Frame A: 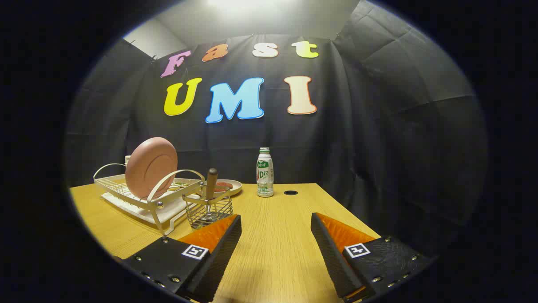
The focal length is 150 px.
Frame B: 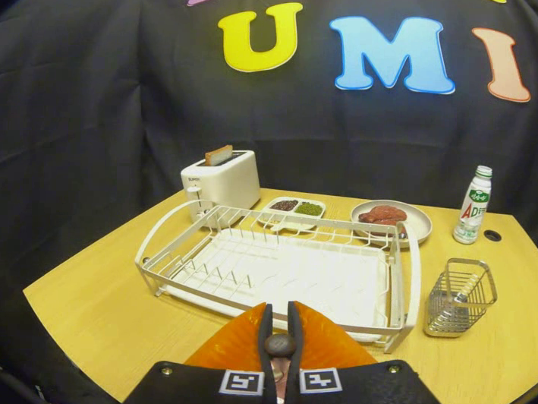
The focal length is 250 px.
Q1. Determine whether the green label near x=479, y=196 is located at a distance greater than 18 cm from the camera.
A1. Yes.

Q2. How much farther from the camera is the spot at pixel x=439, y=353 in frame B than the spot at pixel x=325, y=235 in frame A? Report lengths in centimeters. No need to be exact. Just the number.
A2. 12

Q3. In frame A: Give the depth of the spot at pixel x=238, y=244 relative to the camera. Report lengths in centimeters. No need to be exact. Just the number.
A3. 21

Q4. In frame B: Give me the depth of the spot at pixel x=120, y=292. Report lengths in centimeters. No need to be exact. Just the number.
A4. 39

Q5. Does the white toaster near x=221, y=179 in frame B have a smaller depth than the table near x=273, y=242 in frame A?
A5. No.

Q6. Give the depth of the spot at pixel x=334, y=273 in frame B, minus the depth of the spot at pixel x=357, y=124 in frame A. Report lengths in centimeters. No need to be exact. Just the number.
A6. -29

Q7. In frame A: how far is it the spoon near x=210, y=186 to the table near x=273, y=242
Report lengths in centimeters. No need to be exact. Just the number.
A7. 16

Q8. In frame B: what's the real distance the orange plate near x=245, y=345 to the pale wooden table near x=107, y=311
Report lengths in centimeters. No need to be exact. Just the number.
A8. 39

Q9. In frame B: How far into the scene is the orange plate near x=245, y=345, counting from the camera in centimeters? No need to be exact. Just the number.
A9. 9

